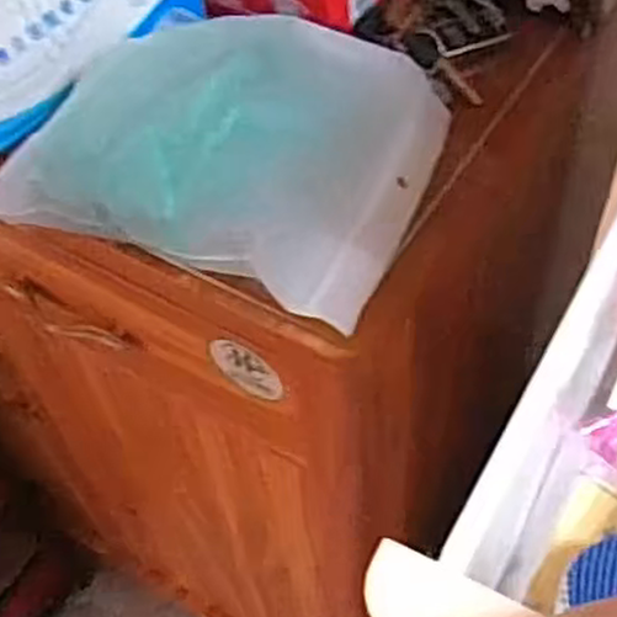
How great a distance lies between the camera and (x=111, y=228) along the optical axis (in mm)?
501

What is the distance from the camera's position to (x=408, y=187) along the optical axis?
1.653 feet

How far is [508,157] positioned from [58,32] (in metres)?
0.279

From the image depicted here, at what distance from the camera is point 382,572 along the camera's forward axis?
0.245m

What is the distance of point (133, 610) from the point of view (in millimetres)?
1360

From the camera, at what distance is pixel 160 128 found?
48.3 cm

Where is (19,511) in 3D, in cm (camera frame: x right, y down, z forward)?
(-39.7, 28.3, 129.2)

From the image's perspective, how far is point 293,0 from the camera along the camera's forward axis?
1.996 feet

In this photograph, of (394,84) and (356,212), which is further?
(394,84)

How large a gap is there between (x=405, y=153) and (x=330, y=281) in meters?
0.112

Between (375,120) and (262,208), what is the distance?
98 mm

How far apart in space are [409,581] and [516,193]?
36.2 centimetres

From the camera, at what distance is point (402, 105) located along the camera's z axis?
53.3 centimetres

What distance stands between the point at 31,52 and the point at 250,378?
235mm

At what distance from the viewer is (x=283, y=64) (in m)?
0.494

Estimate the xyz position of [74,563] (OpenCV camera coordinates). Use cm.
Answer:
(-33.5, 37.0, 133.6)

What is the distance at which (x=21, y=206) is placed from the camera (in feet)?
1.727

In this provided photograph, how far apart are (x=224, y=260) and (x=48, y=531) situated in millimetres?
975

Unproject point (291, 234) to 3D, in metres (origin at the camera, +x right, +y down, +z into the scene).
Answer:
(-0.007, -0.036, 0.450)

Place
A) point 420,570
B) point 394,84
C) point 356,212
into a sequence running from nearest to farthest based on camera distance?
point 420,570 < point 356,212 < point 394,84

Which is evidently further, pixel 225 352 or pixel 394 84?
pixel 225 352

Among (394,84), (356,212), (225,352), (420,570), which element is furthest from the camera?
(225,352)
